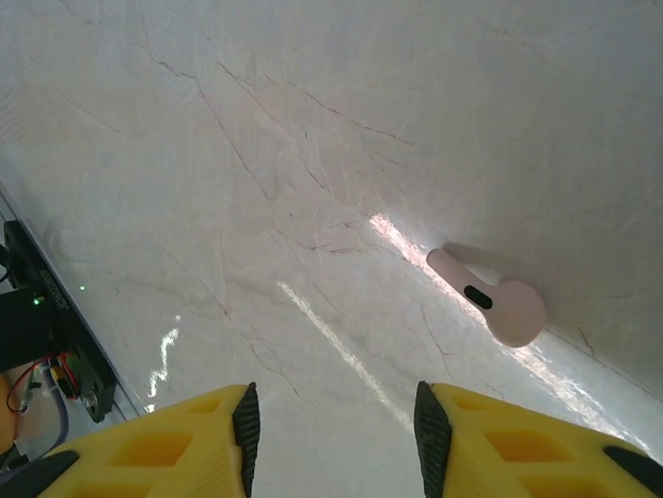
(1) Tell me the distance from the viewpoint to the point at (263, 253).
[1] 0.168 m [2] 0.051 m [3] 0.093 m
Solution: [1] 0.168 m
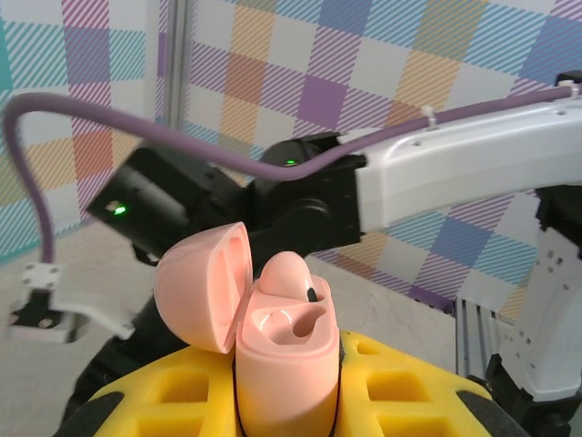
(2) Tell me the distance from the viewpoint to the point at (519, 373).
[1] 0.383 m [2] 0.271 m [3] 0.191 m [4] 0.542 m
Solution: [1] 0.383 m
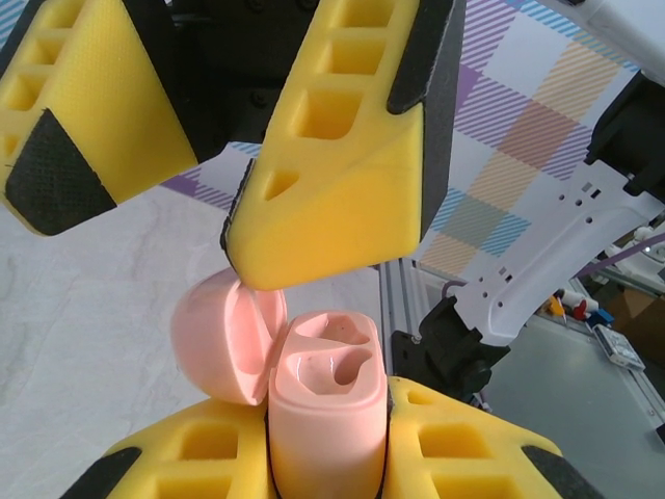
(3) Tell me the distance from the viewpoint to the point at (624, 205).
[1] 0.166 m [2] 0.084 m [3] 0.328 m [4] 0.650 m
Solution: [3] 0.328 m
